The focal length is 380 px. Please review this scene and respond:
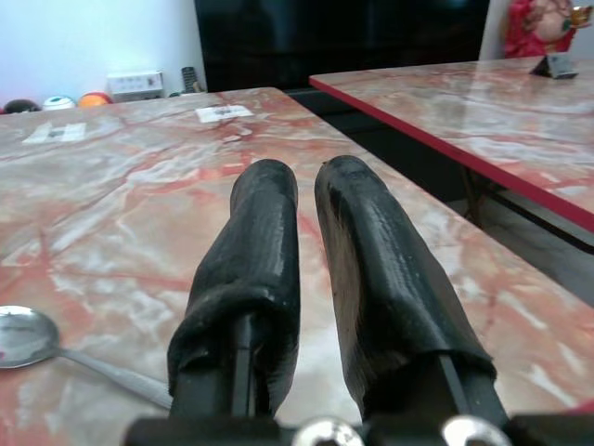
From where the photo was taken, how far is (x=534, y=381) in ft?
0.703

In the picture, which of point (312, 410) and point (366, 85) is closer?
point (312, 410)

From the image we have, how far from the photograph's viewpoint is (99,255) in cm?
33.6

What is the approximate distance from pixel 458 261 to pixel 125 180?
399mm

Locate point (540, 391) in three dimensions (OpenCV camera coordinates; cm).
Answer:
(13.9, 9.7, 20.8)

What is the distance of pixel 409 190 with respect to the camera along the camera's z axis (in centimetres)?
42.9

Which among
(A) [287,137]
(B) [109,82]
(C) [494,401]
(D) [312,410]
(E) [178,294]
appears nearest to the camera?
(C) [494,401]

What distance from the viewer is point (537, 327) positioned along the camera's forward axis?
24.9cm

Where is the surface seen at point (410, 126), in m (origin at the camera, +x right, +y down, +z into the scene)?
(0.188, -0.150, 0.599)

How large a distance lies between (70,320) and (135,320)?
0.158 ft

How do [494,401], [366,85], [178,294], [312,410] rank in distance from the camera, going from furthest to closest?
[366,85], [178,294], [312,410], [494,401]

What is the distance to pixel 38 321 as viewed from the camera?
0.245 meters

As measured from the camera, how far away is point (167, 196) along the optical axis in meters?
0.433

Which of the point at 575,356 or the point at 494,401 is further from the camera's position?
the point at 575,356

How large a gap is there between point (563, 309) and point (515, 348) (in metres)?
0.061

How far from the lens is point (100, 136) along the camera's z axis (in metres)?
0.654

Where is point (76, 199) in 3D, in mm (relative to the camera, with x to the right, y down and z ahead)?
(-255, -24, 437)

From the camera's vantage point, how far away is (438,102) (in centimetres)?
71.9

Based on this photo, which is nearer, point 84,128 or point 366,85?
point 84,128

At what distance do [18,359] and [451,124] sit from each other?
611 millimetres

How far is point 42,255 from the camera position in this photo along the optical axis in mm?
337

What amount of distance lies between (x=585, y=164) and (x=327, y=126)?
1.216ft

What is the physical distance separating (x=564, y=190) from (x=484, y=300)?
21.3cm
